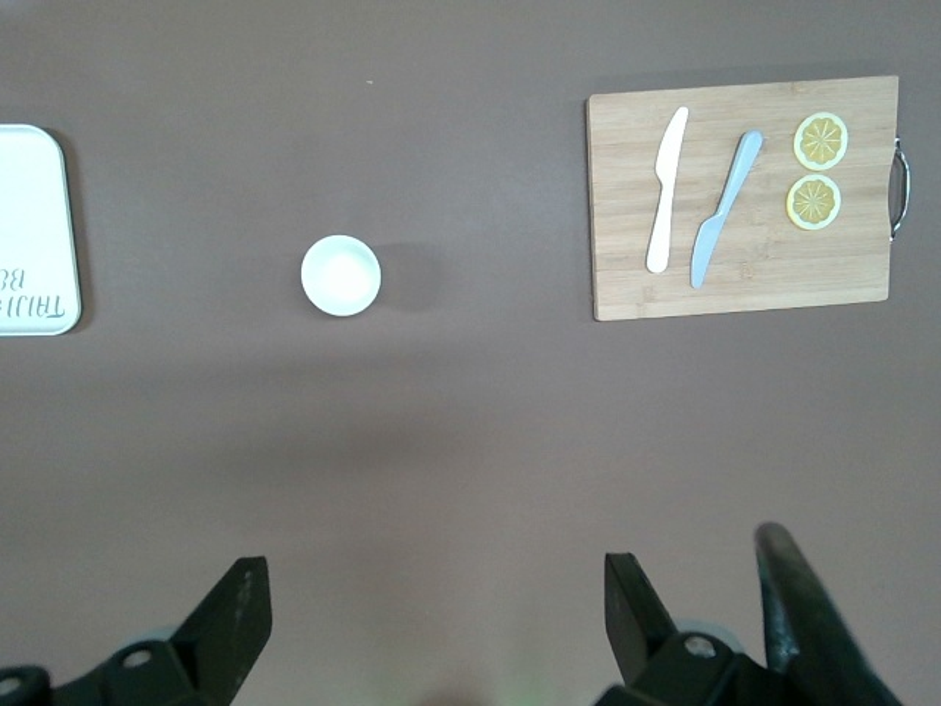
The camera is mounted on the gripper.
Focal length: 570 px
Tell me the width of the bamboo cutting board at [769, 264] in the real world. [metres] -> 0.325 metres.
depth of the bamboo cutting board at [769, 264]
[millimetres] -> 626 millimetres.
